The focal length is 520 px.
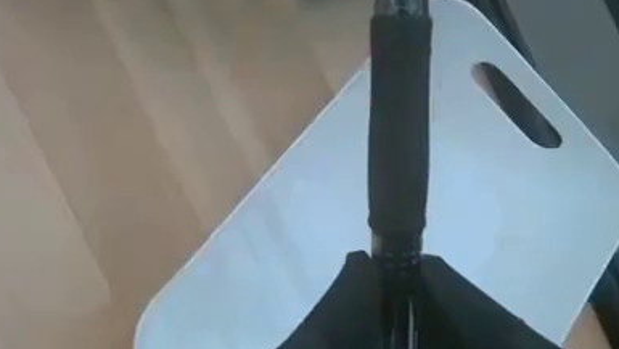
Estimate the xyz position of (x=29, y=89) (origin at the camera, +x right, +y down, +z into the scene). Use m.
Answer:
(-0.125, -0.038, 0.242)

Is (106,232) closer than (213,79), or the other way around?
(106,232)

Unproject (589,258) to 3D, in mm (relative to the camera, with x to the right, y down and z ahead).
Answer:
(127, 38, 226)

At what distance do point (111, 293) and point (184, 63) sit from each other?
0.115 m

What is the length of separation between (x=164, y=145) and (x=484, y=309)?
20.3 cm

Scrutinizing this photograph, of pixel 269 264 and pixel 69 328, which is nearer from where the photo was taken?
pixel 69 328

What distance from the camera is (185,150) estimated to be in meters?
0.258

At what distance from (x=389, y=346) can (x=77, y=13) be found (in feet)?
0.762

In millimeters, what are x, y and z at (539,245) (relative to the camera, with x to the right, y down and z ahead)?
(119, 36, 260)

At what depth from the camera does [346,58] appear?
29.2 cm

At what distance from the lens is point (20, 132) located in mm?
238

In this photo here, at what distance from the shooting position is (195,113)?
26.2 cm

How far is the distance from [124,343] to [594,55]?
3.965ft

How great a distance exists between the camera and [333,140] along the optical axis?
276mm

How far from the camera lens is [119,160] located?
24.8 centimetres

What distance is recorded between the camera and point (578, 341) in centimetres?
30.1

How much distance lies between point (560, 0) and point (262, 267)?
1142 millimetres

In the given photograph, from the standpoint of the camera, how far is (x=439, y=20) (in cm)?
22.8

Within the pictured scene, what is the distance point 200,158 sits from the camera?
0.258m

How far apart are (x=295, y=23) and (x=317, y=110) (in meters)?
0.049

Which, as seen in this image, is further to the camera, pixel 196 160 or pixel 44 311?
pixel 196 160
